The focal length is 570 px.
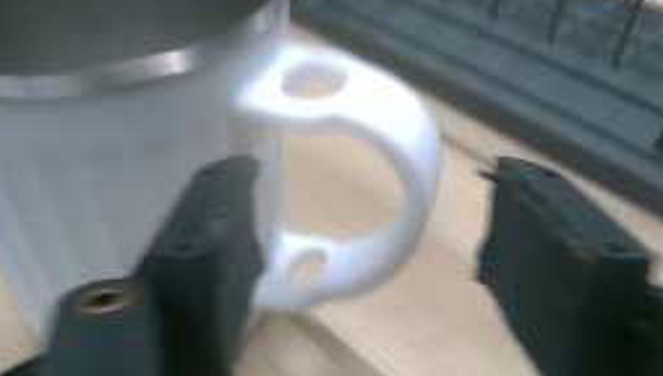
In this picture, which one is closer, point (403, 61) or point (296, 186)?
point (296, 186)

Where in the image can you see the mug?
(82, 69)

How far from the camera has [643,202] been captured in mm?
224

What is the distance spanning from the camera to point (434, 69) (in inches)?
10.77

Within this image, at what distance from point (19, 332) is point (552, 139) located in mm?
211

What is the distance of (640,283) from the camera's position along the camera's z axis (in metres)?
0.072

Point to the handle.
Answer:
(382, 171)

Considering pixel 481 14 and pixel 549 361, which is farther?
pixel 481 14

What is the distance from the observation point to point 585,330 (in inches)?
2.93

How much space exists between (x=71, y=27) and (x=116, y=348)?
0.431 feet

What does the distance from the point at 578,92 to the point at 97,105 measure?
0.212m

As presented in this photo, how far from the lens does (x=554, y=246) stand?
0.078m

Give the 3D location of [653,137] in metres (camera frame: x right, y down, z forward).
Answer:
(0.129, -0.021, 0.229)

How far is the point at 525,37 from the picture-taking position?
0.888ft

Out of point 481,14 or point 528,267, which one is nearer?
point 528,267

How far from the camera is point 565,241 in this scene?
76mm

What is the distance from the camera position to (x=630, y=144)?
0.228m

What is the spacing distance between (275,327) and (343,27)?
185 mm

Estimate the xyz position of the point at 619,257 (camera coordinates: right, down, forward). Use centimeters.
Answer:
(3.5, 0.8, 7.1)
